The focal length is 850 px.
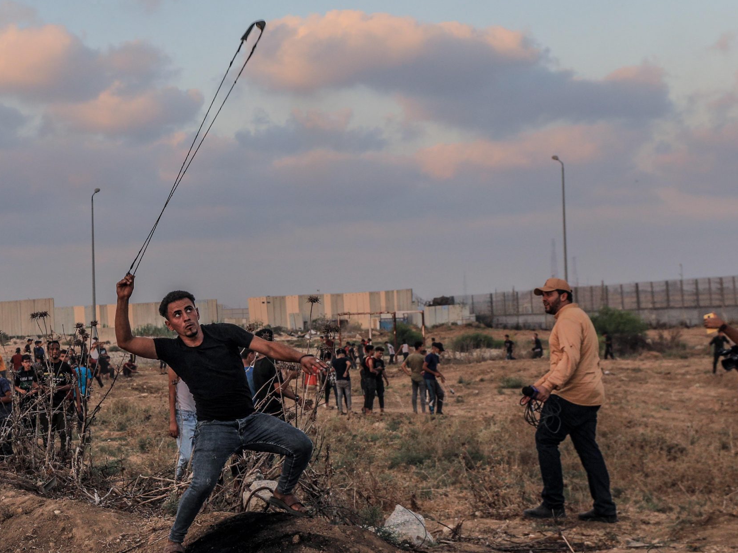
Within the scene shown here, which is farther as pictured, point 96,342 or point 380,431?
point 380,431

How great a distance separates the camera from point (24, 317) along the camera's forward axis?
5498 cm

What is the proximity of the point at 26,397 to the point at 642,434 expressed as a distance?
8463 mm

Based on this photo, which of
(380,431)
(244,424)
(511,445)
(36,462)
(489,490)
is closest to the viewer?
(244,424)

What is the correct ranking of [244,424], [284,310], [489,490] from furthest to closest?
[284,310] > [489,490] > [244,424]

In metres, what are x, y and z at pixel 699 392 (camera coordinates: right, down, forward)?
(7.94, 2.81, 20.90)

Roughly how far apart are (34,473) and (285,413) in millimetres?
2125

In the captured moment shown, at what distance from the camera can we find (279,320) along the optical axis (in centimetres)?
5748

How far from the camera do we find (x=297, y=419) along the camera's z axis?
694 cm

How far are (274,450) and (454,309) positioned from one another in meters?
52.8

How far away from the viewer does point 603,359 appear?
33.6 metres

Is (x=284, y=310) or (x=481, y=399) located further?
(x=284, y=310)

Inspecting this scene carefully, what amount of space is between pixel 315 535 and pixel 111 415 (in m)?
13.9

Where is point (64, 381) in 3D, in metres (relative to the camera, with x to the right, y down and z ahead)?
(-3.09, 1.07, 8.36)

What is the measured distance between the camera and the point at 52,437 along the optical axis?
734 cm

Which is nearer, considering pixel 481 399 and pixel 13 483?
pixel 13 483

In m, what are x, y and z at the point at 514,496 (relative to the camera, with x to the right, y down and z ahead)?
(1.47, 2.24, 8.62)

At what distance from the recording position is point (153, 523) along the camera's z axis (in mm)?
5213

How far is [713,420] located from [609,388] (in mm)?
6634

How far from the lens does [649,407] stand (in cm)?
1849

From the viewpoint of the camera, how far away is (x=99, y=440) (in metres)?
13.8

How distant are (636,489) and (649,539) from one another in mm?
2150

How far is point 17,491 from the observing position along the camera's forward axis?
6.00 meters
